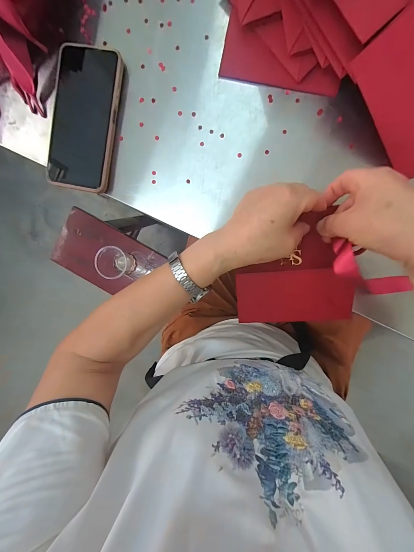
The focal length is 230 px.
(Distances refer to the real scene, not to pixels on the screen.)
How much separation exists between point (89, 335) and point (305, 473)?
23.1cm

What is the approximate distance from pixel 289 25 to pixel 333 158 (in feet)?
0.468

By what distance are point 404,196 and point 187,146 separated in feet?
0.776

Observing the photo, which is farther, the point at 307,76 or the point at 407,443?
the point at 407,443

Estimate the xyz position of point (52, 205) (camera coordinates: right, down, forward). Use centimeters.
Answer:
(-80.0, -35.7, 124.5)

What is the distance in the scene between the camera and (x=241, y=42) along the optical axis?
27.7 cm

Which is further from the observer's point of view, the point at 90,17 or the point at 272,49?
the point at 90,17

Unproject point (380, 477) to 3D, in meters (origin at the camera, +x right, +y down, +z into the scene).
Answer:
(0.143, 0.166, 0.180)

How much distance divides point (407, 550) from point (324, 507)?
1.96 inches

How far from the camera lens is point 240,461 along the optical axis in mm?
187

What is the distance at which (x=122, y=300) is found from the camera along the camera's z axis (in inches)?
9.63

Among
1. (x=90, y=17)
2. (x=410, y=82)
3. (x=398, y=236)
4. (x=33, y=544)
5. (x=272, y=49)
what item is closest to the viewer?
(x=33, y=544)

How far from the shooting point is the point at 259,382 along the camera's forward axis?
0.893 ft

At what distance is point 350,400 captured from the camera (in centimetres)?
116.7

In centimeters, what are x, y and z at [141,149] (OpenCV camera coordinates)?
(-8.3, -15.9, 30.5)

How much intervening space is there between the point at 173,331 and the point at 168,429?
26.9cm

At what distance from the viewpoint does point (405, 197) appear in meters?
0.187

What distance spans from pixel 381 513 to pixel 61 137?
1.655ft

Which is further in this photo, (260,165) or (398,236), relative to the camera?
(260,165)

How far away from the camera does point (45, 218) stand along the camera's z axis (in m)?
1.205

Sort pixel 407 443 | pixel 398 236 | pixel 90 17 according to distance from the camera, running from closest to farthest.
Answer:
pixel 398 236 → pixel 90 17 → pixel 407 443

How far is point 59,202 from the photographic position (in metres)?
1.270

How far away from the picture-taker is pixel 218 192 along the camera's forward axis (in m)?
0.299
